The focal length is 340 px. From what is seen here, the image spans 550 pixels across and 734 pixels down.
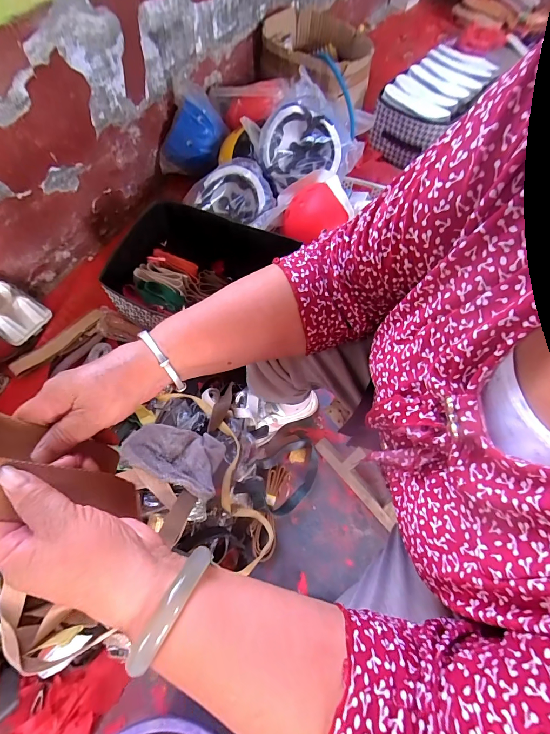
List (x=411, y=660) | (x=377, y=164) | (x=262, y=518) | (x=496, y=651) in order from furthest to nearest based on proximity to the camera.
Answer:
(x=377, y=164)
(x=262, y=518)
(x=411, y=660)
(x=496, y=651)

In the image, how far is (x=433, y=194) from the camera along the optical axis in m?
0.224

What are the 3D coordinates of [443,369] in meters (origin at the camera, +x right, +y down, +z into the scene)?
(0.119, 0.002, 0.238)

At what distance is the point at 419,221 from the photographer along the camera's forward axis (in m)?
0.238

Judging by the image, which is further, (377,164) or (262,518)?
(377,164)

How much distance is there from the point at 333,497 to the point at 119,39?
1213 mm

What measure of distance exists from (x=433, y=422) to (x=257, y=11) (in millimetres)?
1520

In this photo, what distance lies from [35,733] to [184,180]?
1.351m

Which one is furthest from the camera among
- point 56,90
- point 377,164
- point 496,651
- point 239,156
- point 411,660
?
point 377,164

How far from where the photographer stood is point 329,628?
0.717 ft

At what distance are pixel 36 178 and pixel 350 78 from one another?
995mm

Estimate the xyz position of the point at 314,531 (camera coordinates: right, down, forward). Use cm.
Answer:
(8.7, 36.0, 73.9)

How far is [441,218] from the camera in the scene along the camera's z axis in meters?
0.224

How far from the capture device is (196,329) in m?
0.289

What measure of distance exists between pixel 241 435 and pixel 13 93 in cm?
85.9

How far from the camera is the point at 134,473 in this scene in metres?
0.602

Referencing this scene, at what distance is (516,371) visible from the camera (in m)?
0.214

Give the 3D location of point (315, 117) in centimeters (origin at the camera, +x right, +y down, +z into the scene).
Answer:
(11.5, -71.5, 96.6)

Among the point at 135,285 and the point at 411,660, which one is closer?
the point at 411,660

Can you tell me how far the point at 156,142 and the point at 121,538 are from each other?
1187 mm

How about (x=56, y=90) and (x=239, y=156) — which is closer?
(x=56, y=90)

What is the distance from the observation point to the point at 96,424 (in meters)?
0.257

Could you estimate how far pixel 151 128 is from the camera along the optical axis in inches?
39.95
